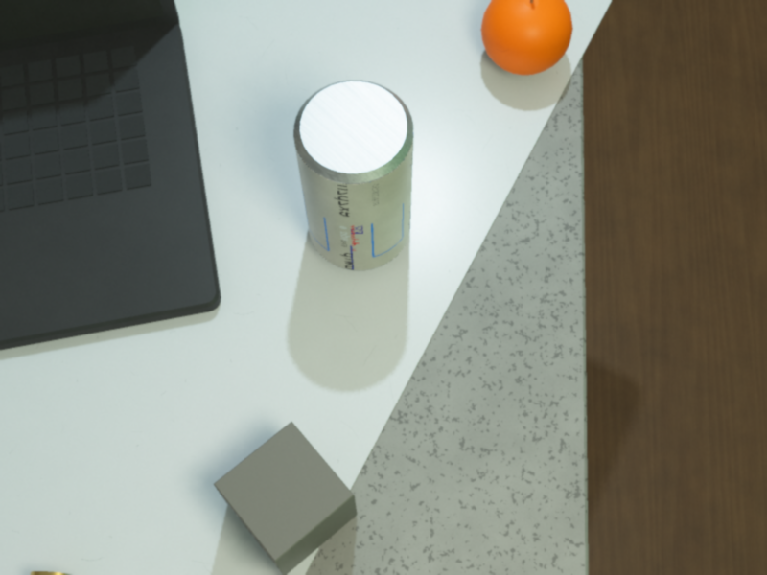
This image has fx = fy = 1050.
Please tell me whether the can seen at (356, 172) or the spot at pixel (145, 312) is farther from the camera.
A. the can seen at (356, 172)
B. the spot at pixel (145, 312)
B.
Work out how much farther the spot at pixel (681, 496) lies from the camera than the spot at pixel (181, 287) does.
A. 42 inches
B. 23 inches
B.
From the camera, how far is the block seen at (288, 497)?
A. 2 inches
B. 10 inches
C. 5 inches
D. 22 inches
D.
Depth reading at the spot at pixel (421, 127)?
A. 28 inches
B. 14 inches
A.
Can you tell me which is farther away, the spot at pixel (501, 520) or the spot at pixel (227, 82)?
A. the spot at pixel (501, 520)
B. the spot at pixel (227, 82)
B.
Range to the spot at pixel (328, 242)?
A. 17 inches
B. 25 inches
B.
